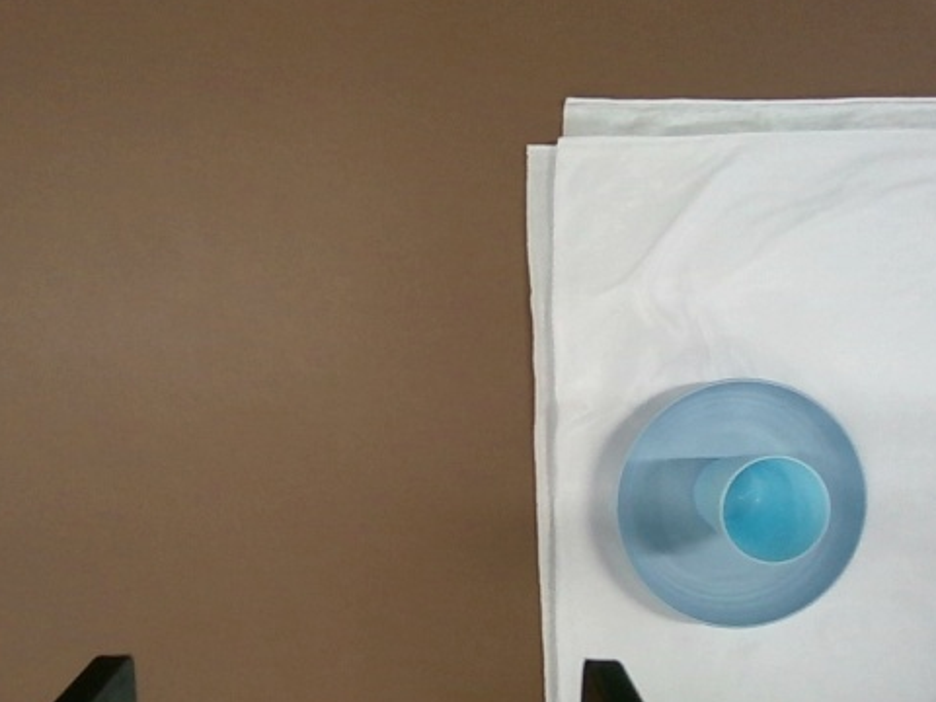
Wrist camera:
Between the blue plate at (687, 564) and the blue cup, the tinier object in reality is the blue cup.
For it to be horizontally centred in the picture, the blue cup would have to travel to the left.
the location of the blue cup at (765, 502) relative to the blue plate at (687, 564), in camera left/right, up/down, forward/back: 4.4 cm to the right, 5.4 cm up and 4.0 cm back
